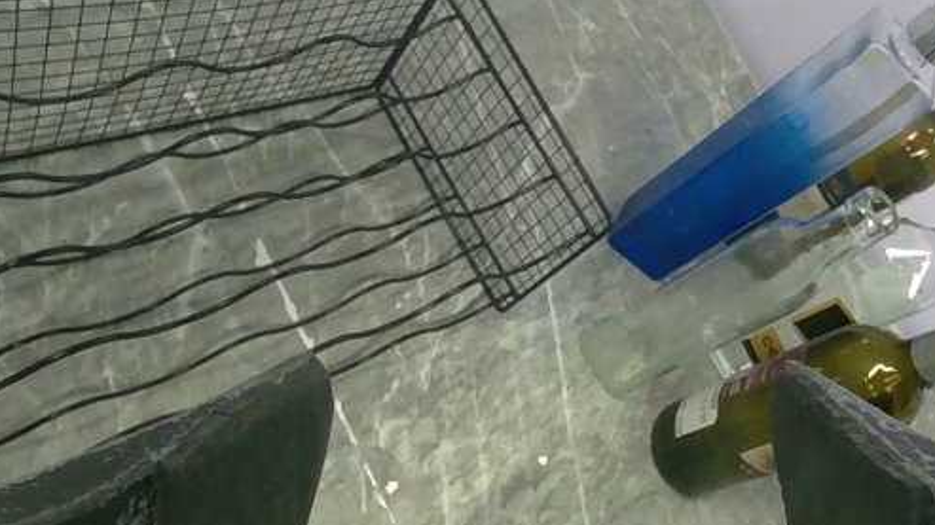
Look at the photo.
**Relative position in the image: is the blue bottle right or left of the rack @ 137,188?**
right

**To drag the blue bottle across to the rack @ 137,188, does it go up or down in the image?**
down

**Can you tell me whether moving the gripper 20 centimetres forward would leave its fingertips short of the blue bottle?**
yes

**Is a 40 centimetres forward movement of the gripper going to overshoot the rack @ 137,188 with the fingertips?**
yes

